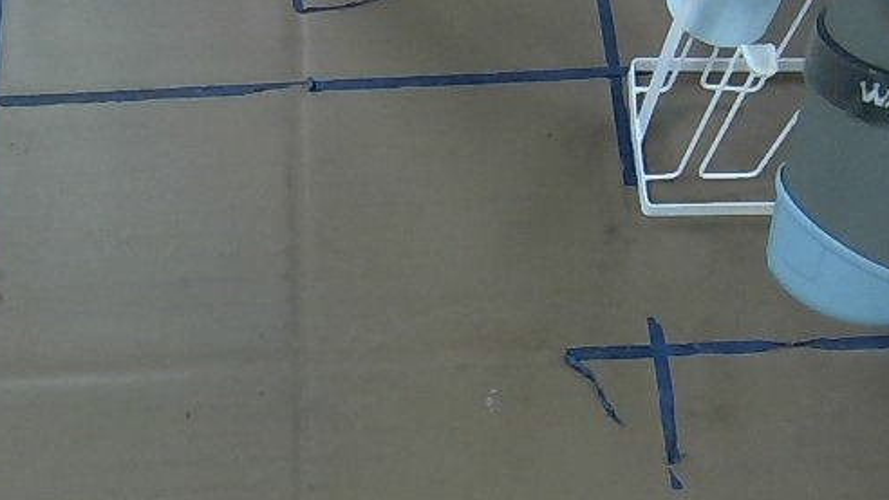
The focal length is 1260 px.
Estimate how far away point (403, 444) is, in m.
0.857
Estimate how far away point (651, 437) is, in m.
0.848
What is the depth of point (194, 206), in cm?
94.4
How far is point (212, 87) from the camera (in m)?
0.990
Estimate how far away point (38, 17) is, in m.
1.029
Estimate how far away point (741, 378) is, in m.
0.865
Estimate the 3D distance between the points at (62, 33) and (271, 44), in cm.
17.1
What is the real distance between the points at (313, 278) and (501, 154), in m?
0.175
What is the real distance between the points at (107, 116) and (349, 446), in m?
0.332
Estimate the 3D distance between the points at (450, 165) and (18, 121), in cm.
33.7
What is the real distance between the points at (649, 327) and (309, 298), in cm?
24.0
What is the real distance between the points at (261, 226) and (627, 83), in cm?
29.8
